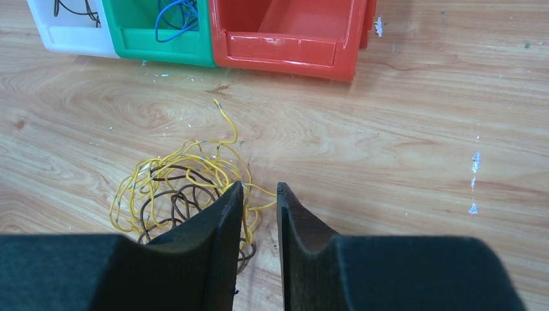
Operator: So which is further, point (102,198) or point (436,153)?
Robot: Point (102,198).
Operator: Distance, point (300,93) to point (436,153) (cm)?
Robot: 11.5 cm.
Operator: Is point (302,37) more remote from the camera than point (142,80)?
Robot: No.
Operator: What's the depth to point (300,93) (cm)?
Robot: 24.2 cm.
